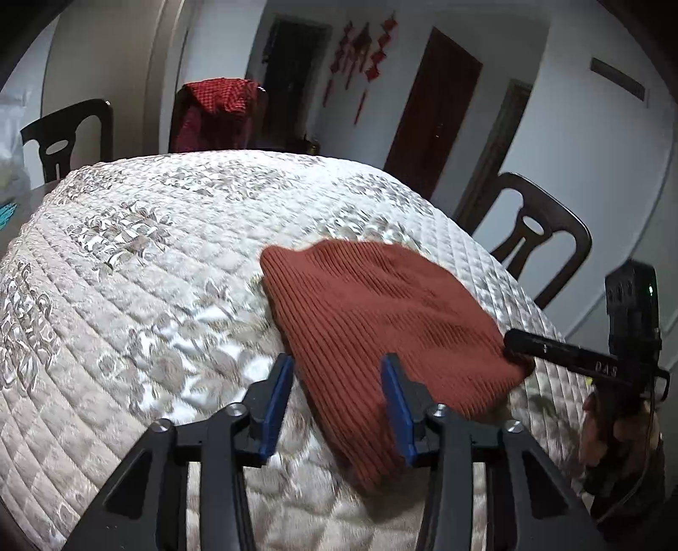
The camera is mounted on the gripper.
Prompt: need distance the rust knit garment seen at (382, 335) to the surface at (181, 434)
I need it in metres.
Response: 0.13 m

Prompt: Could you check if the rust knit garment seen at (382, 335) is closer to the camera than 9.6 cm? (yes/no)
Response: no

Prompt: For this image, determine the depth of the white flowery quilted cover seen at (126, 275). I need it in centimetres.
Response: 19 cm

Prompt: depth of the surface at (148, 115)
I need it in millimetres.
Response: 641 mm

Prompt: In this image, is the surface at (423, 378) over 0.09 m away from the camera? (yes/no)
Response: yes

